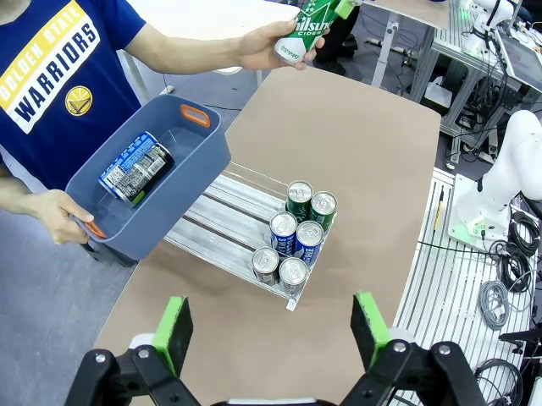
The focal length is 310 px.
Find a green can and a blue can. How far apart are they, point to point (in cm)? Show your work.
Green can: at (324, 202), depth ≈ 58.8 cm
Blue can: at (283, 224), depth ≈ 57.1 cm
Gap across the image ≈ 9.2 cm
Depth gap = 58.8 - 57.1 = 1.7 cm
Distance = sqrt(gap across the image^2 + depth gap^2) = sqrt(9.2^2 + 1.7^2) = 9.4 cm
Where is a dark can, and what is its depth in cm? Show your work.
Location: (266, 257)
Edge pixels: (252, 265), (277, 266)
Apparent span = sqrt((277 - 252)^2 + (266 - 265)^2) = 25 px
Real span ≈ 4.7 cm
Depth = focal length * real span / apparent span = 310 * 4.7 / 25 = 58.3 cm
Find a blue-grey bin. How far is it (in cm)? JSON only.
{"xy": [183, 124], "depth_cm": 58.6}
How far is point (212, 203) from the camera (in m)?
0.75
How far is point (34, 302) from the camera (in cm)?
146.0
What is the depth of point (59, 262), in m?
1.59
